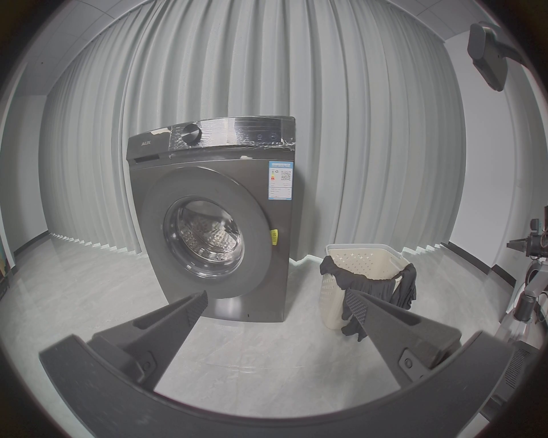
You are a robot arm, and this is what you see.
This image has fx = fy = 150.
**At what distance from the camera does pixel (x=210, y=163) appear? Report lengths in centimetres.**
39.3 centimetres.

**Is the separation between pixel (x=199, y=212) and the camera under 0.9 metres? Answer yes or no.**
Yes.

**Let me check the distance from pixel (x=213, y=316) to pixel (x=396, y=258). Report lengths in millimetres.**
939 millimetres.

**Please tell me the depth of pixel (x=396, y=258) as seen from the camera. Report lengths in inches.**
23.3 inches.

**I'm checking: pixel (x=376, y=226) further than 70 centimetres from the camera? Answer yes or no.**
Yes.

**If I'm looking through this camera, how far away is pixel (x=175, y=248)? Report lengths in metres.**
0.503 metres.

